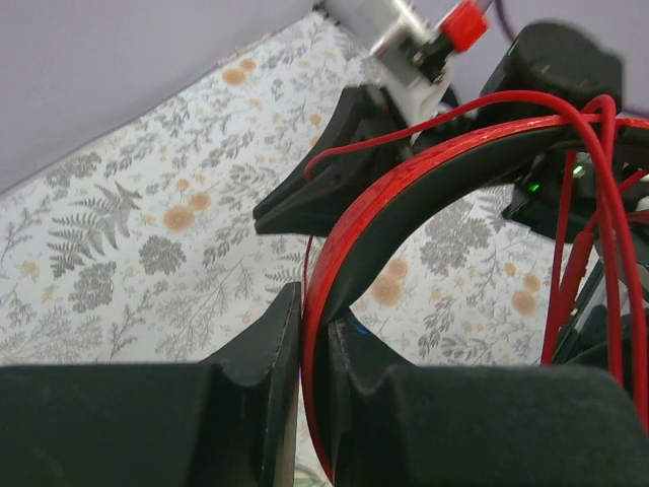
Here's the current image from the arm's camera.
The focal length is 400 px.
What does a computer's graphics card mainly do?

Renders images for display

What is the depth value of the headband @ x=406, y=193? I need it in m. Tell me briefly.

It's about 0.108m away.

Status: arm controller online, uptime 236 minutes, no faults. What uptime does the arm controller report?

236 minutes

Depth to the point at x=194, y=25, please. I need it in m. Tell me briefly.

Roughly 0.623m.

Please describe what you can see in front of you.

My dark gripper fingers are around a curved red and black band, with a red cable looping around it. Behind it, another robot arm with a black gripper reaches in over a white surface patterned with grey leaves and orange flowers. A plain grey area lies beyond the patterned surface.

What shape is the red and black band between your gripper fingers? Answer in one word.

Curved

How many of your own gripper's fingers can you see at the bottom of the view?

Two fingers

